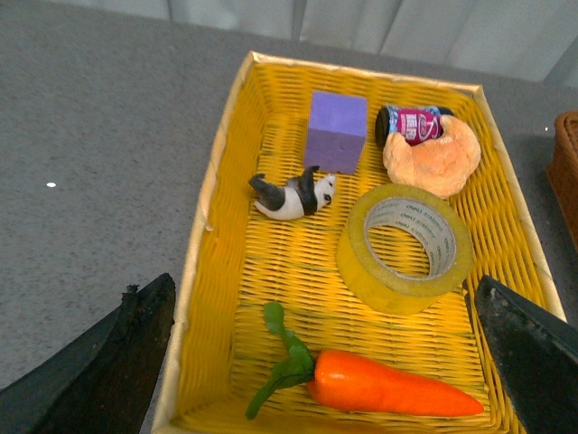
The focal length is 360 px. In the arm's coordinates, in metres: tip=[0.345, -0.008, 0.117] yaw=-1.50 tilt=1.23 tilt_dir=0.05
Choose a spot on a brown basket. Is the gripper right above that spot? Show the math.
Brown basket: at (563, 171)
Spot straight below the gripper: (277, 422)
Gap right in the image ≈ 0.307 m
Gap up in the image ≈ 0.249 m
Image right, in the arm's axes = (cos(yaw), sin(yaw)) = (cos(-1.50), sin(-1.50)) = (0.071, -0.997)
Image up, in the arm's axes = (-sin(yaw), cos(yaw)) = (0.997, 0.071)
Move = gap right × image right + gap up × image up = 0.307 × (0.071, -0.997) + 0.249 × (0.997, 0.071) = (0.270, -0.288) m
Goal = tip + move = (0.345, -0.008) + (0.270, -0.288) = (0.615, -0.296) m
Length of the move = √(0.270² + (-0.288)²) = 0.395 m
Lined up (within 0.02 m)? 0.395 ≥ 0.02, so no
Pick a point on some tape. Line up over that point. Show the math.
Tape: at (408, 208)
Spot straight below the gripper: (277, 422)
Gap right in the image ≈ 0.116 m
Gap up in the image ≈ 0.176 m
Image right, in the arm's axes = (cos(yaw), sin(yaw)) = (cos(-1.50), sin(-1.50)) = (0.071, -0.997)
Image up, in the arm's axes = (-sin(yaw), cos(yaw)) = (0.997, 0.071)
Move = gap right × image right + gap up × image up = 0.116 × (0.071, -0.997) + 0.176 × (0.997, 0.071) = (0.184, -0.103) m
Goal = tip + move = (0.345, -0.008) + (0.184, -0.103) = (0.529, -0.111) m
Length of the move = √(0.184² + (-0.103)²) = 0.211 m
Lined up before moving (within 0.02 m)? 0.211 ≥ 0.02, so no
